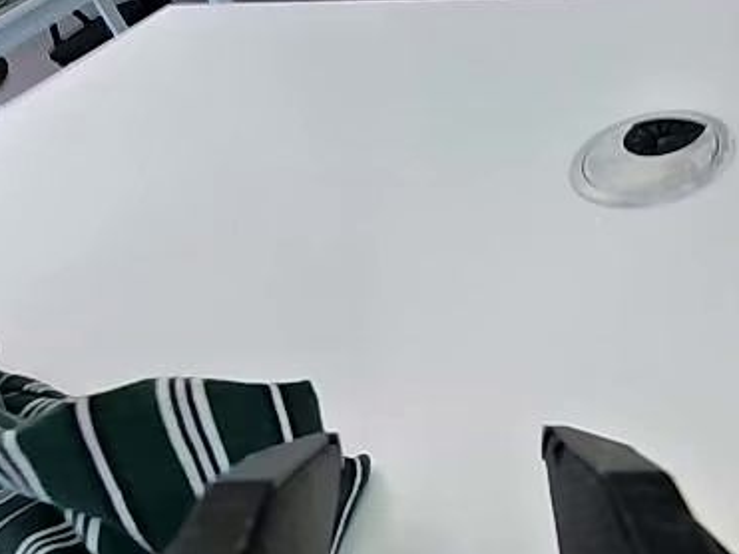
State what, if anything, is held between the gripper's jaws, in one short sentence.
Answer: The gripper's jaws are open with nothing held between them.
From this vantage point, how far off is the point at (642, 270)? Give it in cm.
Answer: 22.3
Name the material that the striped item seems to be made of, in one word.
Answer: Fabric
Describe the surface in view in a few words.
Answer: A smooth white tabletop
What is the depth separation between the point at (253, 469) and the point at (534, 118), the farther of the two? Give it in cm.
Answer: 24.8
What's the camera's distance to the point at (277, 190)? Give it in cm.
Answer: 39.0
Compare the depth of the spot at (8, 531) and the point at (524, 16); which is closer to the camera?
Answer: spot at (8, 531)
